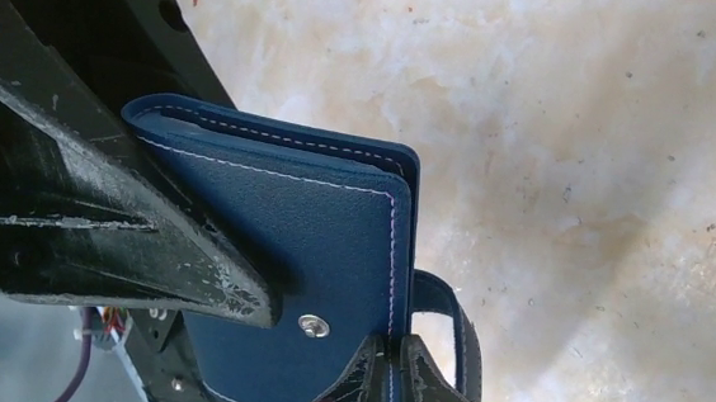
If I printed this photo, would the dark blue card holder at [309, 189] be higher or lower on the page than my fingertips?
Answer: The dark blue card holder at [309, 189] is higher in the photo.
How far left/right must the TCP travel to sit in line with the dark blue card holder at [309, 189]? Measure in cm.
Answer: The arm's lateral step to align the jaws with the dark blue card holder at [309, 189] is 1.7 cm to the left.
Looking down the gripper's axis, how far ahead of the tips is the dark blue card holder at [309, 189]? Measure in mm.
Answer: Projected onto the approach axis, the distance from the fingertips to the dark blue card holder at [309, 189] comes to 9 mm.
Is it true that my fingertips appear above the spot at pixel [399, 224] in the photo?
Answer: No.
